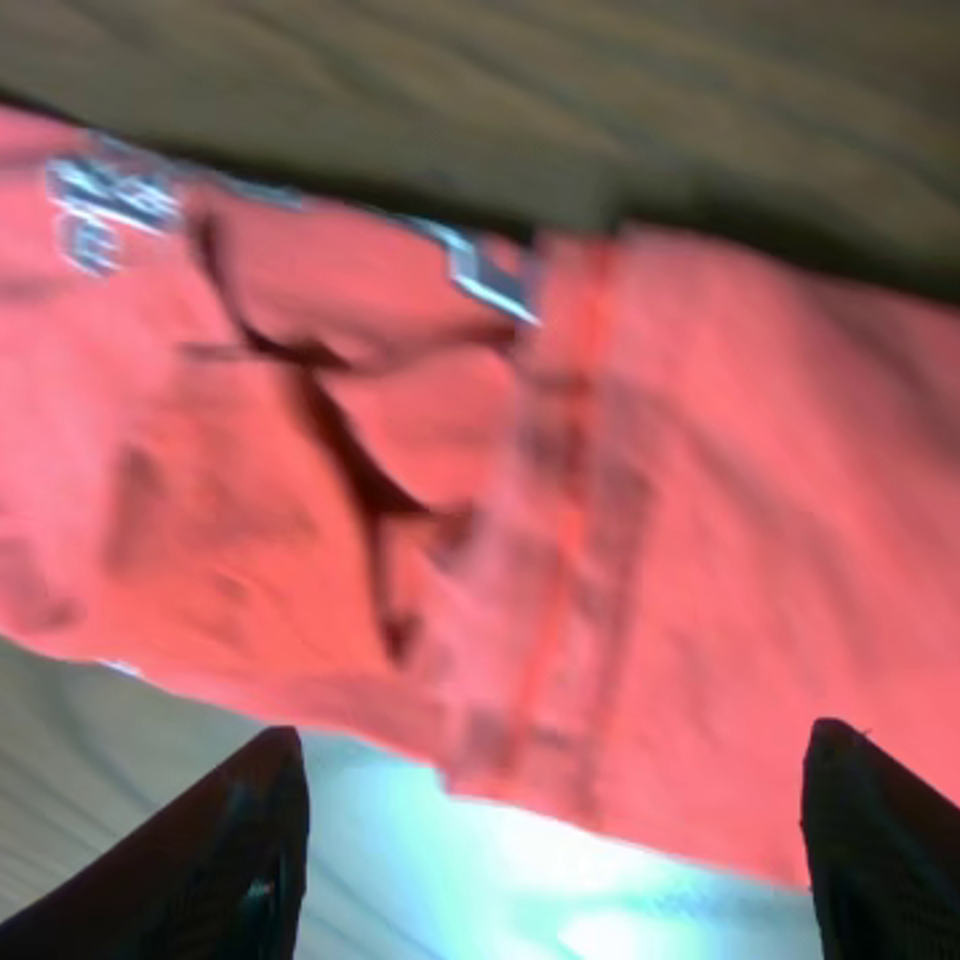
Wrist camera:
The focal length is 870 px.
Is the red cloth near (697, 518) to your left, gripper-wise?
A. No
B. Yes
A
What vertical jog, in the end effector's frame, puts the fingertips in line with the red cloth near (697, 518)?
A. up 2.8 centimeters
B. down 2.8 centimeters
B
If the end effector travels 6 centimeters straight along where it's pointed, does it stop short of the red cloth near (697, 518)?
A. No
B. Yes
B
